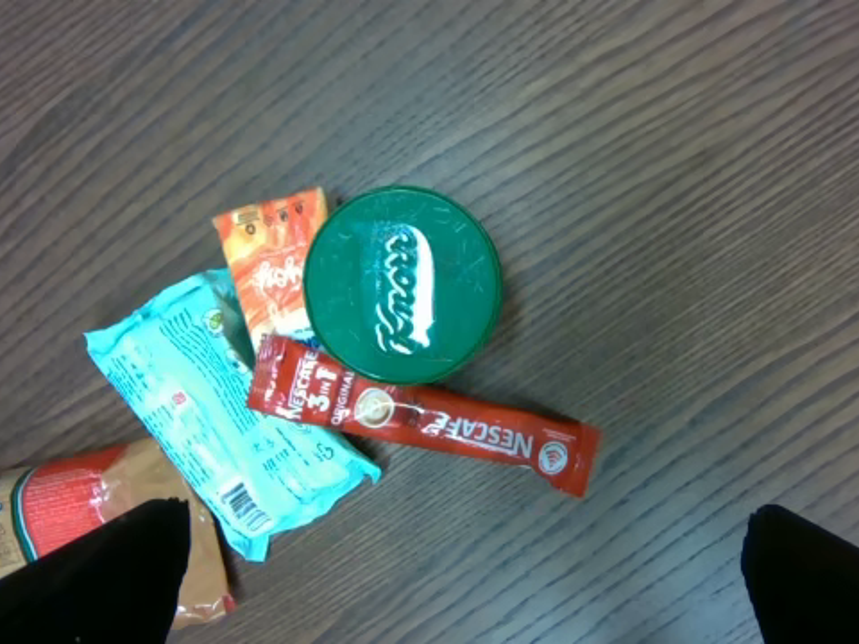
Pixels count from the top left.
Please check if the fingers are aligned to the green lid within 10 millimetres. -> no
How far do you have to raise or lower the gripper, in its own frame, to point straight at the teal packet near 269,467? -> It's 98 millimetres down.
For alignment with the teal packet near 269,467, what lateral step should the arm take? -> Best guess: 91 millimetres left.
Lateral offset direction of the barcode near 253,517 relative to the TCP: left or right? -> Left, that's it.
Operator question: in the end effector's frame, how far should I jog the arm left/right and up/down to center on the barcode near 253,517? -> It's 100 millimetres left and 122 millimetres down in the gripper's frame.
